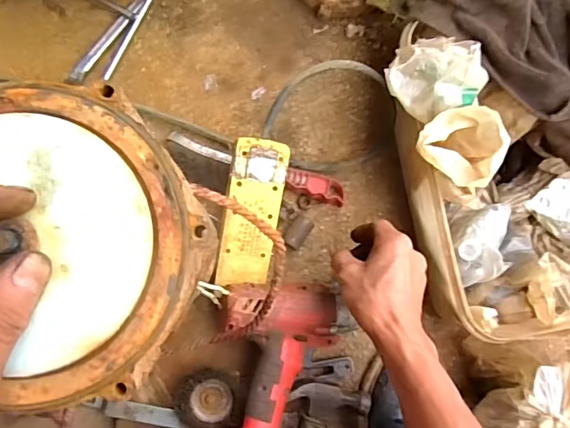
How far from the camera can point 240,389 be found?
51.3cm

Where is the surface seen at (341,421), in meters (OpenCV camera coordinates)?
(0.065, 0.239, 0.562)

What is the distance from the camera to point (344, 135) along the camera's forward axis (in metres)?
0.598

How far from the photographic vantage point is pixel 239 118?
58.2 centimetres

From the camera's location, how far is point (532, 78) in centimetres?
48.7

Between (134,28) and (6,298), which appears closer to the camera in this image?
(6,298)

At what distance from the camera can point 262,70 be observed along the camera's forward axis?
60.2 centimetres

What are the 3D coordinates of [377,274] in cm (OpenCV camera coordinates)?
(8.0, 5.3, 42.9)

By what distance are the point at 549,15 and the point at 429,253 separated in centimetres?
26.9

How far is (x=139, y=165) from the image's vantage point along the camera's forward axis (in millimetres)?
218

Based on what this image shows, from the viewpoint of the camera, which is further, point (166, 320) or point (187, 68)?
point (187, 68)

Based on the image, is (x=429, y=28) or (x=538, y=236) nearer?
(x=429, y=28)

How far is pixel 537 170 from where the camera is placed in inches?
22.56

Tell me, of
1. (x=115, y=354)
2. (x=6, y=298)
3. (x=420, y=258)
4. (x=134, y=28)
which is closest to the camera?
(x=6, y=298)

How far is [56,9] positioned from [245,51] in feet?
0.760

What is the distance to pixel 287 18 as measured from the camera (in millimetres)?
607

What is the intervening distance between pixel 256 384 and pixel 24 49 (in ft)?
1.561

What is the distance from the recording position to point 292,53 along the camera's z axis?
0.604m

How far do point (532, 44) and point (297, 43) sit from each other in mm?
258

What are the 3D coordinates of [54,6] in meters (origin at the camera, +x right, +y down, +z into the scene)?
(-0.277, -0.249, 0.560)

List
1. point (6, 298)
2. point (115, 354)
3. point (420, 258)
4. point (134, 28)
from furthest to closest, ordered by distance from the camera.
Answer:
1. point (134, 28)
2. point (420, 258)
3. point (115, 354)
4. point (6, 298)

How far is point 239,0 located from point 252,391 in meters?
0.464

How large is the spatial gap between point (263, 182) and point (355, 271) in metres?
0.140
